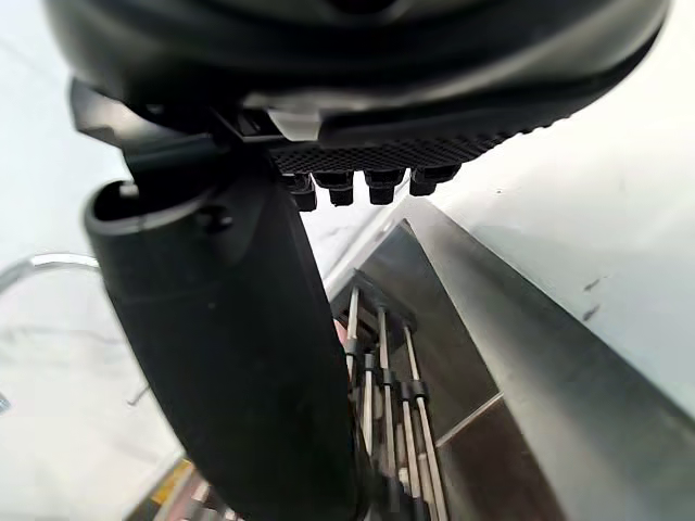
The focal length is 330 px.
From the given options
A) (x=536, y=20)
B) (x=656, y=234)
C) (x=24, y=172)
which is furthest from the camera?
(x=24, y=172)

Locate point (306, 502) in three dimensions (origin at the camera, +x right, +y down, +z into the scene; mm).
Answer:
(-10, 52, 73)

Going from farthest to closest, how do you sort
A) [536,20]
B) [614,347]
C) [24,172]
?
[24,172] > [614,347] > [536,20]

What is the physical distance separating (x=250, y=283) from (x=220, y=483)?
0.04 meters

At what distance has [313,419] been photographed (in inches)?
2.55

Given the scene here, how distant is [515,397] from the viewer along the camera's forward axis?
97 millimetres

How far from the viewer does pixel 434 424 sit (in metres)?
0.11

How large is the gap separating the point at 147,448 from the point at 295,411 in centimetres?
65.9

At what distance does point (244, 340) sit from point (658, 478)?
0.08m

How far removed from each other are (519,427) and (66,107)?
549 mm

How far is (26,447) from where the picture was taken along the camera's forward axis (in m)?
0.57

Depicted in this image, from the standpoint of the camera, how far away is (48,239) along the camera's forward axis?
0.45 metres

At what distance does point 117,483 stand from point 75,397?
186 mm

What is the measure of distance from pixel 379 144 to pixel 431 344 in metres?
0.09

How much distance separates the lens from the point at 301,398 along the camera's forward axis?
62mm

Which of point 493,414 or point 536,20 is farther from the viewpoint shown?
point 493,414

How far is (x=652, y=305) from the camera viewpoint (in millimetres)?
95

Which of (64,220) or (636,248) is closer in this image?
(636,248)

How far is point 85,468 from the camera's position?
22.58 inches

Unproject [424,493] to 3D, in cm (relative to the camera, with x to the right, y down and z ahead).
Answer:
(1.8, 5.8, 8.4)

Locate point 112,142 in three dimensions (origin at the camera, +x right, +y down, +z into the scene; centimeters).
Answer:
(-3.9, -2.0, 5.3)

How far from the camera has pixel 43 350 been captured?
50.1 centimetres
